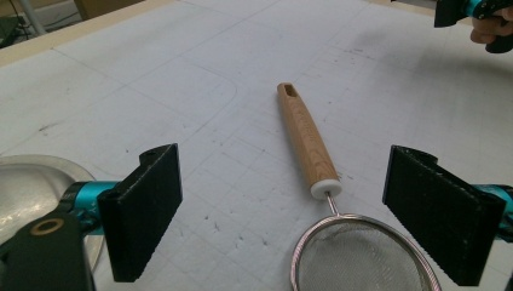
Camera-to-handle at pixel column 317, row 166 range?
Looks like 17.0 centimeters.
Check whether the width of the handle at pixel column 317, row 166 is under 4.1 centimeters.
Yes
